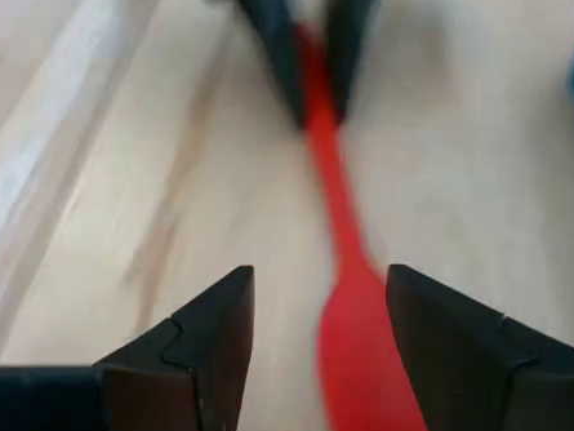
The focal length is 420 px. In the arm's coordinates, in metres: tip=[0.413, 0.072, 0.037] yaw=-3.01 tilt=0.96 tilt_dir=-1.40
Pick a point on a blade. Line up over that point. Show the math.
Blade: pixel (361, 350)
Spot straight below the gripper: (318, 330)
Offset right in the picture ≈ 0.014 m
Offset up in the picture ≈ -0.007 m
Picture right, in the arm's axes = (cos(yaw), sin(yaw)) = (cos(-3.01), sin(-3.01)) = (-0.991, -0.131)
Picture up, in the arm's axes = (-sin(yaw), cos(yaw)) = (0.131, -0.991)
Move = offset right × picture right + offset up × picture up = 0.014 × (-0.991, -0.131) + (-0.007) × (0.131, -0.991) = (-0.015, 0.005) m
Target = tip + move = (0.413, 0.072) + (-0.015, 0.005) = (0.398, 0.077) m
Distance to move = √((-0.015)² + 0.005²) = 0.016 m
Already lined up (within 0.02 m)? 0.016 < 0.02, so yes
